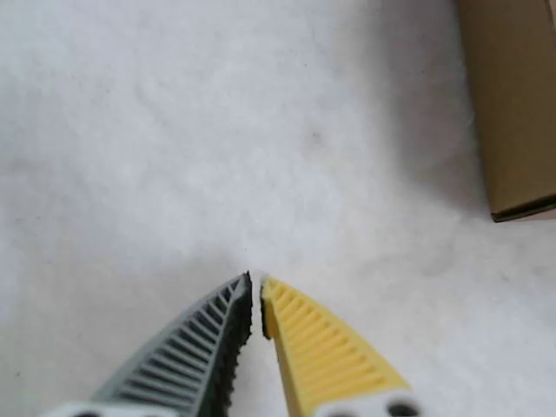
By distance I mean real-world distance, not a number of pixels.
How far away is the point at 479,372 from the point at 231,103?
0.137m

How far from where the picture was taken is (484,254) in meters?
0.148

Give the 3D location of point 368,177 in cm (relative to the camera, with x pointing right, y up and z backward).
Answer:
(3.5, 1.2, -15.4)

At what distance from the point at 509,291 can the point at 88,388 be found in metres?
0.159

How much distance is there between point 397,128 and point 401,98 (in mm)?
13

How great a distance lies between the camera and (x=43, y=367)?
0.146 meters

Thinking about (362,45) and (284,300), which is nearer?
(284,300)

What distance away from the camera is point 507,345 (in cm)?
14.2

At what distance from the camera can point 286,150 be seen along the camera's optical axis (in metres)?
0.156

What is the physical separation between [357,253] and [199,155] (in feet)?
0.239

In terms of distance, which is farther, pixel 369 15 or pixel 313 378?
pixel 369 15

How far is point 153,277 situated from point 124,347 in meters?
0.027

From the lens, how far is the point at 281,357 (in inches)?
3.99

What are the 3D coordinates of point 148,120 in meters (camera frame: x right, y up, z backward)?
(-0.053, 0.036, -0.160)

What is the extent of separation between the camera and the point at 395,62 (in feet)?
0.525

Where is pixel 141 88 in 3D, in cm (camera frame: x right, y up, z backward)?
(-5.7, 5.0, -16.3)

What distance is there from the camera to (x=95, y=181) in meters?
0.157

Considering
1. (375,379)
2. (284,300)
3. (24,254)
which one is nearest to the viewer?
(375,379)

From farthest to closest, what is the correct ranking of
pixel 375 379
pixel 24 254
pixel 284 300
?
pixel 24 254
pixel 284 300
pixel 375 379

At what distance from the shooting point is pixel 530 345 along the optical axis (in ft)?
0.466

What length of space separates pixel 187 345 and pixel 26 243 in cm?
9.8

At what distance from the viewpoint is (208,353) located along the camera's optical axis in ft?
0.321

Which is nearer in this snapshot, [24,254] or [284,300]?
[284,300]
